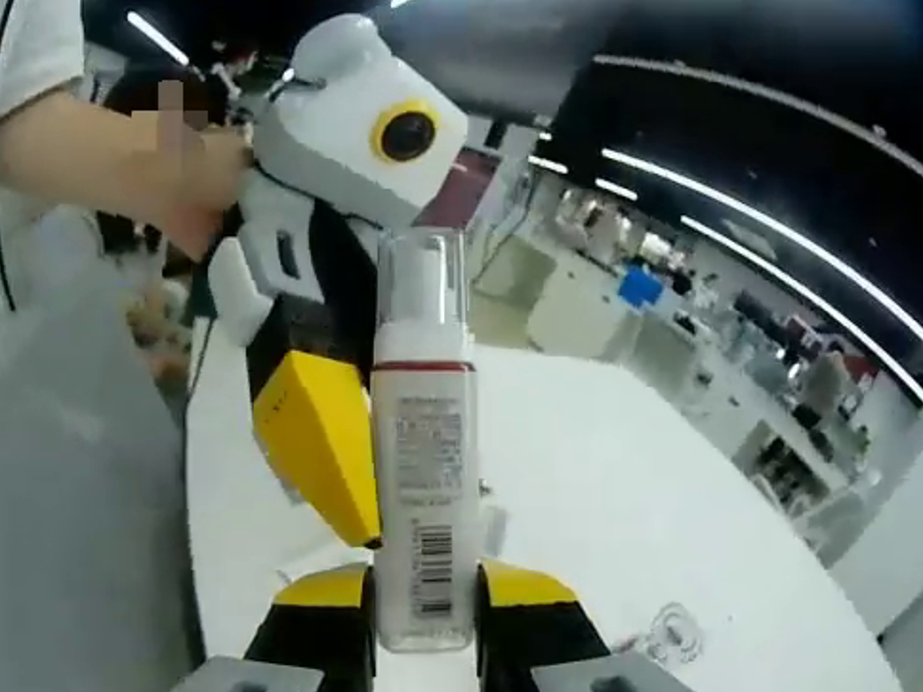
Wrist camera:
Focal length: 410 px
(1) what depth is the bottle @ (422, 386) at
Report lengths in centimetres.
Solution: The depth is 10 centimetres.
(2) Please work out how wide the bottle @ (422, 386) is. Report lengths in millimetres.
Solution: It measures about 25 millimetres.
